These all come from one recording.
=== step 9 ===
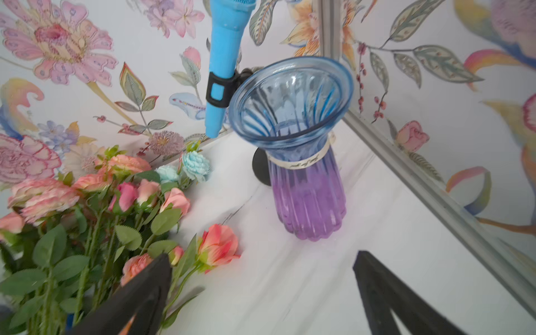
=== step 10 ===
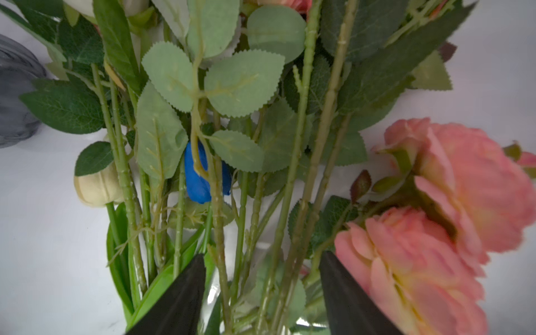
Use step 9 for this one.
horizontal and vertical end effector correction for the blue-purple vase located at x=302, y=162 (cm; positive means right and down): [+3.5, -1.2]
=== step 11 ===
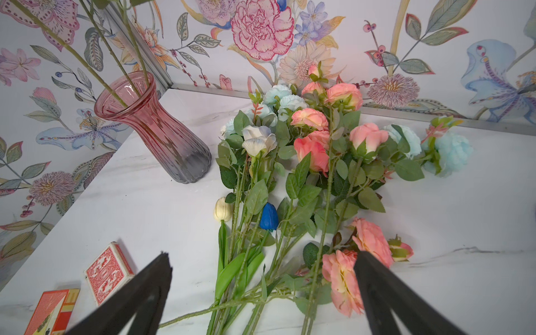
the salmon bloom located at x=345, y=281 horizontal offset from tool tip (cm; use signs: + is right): +10.5
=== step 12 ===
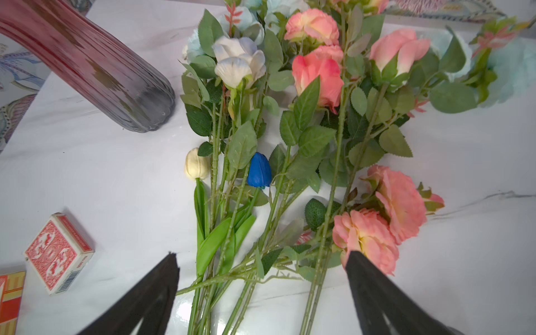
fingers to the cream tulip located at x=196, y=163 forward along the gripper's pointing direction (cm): 16.9
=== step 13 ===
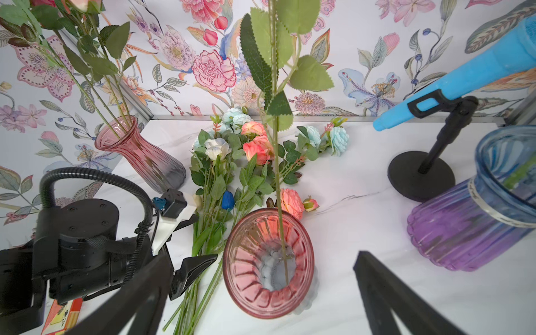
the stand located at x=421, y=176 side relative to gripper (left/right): right
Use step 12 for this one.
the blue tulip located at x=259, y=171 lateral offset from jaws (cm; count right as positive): -0.5
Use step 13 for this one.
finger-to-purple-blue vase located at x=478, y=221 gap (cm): 30.5
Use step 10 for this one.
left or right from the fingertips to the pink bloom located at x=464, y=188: right
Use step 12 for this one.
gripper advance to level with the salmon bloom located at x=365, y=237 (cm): 6.9
